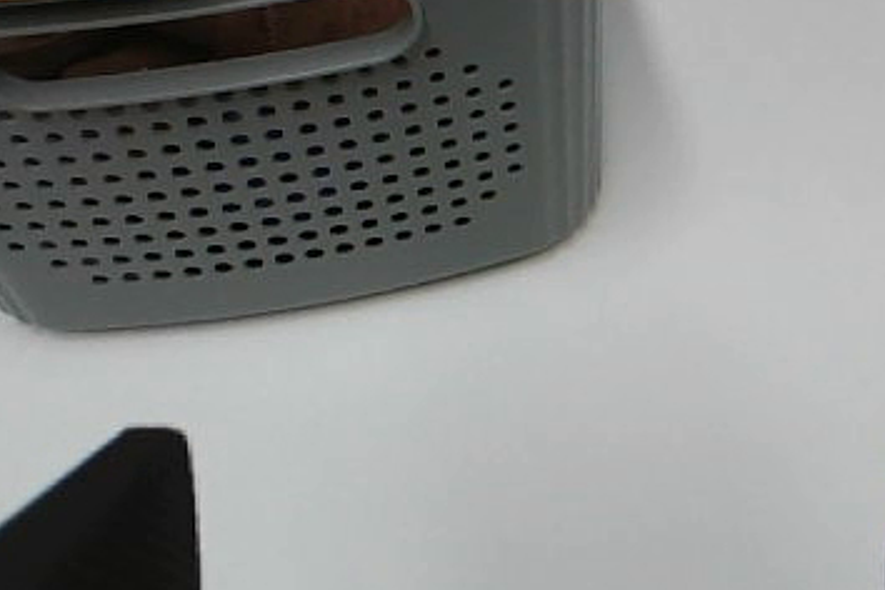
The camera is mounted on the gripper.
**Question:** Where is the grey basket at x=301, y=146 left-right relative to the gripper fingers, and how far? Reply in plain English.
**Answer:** 7.1 cm left, approximately.

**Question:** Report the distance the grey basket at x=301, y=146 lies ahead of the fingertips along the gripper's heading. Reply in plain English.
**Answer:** About 26.0 cm.

